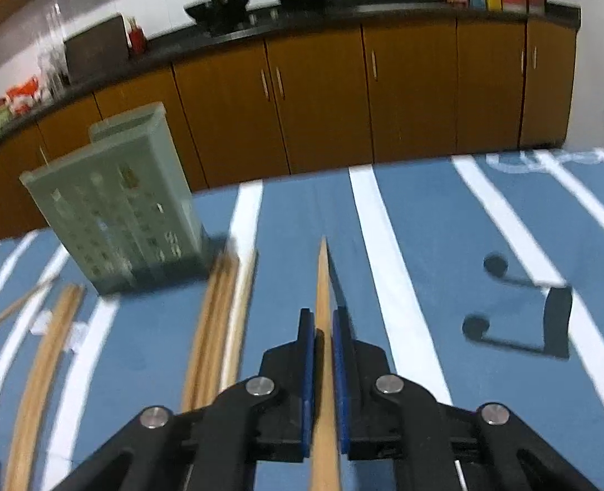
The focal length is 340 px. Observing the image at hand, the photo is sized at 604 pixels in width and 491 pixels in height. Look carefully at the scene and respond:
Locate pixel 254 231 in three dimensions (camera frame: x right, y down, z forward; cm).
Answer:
(-4.7, -1.4, 33.5)

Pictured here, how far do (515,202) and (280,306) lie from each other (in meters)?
0.259

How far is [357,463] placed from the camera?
0.514 feet

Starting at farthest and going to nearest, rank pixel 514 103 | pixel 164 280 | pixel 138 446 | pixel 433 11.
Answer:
1. pixel 514 103
2. pixel 433 11
3. pixel 164 280
4. pixel 138 446

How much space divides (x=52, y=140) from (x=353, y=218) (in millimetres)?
1592

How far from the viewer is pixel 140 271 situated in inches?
11.27

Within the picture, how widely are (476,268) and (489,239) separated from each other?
0.134 ft

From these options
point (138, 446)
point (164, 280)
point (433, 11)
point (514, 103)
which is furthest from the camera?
point (514, 103)

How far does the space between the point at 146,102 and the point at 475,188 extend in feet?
4.307

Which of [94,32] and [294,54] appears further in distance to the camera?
[94,32]

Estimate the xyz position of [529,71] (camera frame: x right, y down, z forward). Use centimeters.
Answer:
(105.8, -81.6, 118.7)

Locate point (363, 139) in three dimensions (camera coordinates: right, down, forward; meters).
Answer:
(0.263, -0.458, 1.408)

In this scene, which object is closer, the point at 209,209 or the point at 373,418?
the point at 373,418

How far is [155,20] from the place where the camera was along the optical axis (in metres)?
1.425

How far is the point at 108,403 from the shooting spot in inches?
8.06

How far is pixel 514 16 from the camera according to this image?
1.032 m

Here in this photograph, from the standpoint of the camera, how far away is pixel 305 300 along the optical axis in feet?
0.841

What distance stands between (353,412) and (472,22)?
154.8cm

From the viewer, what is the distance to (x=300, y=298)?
259 millimetres

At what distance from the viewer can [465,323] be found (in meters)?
0.213

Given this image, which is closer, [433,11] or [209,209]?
[209,209]

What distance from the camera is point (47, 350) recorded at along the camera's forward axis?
24.4cm

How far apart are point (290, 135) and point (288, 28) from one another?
1.470 feet
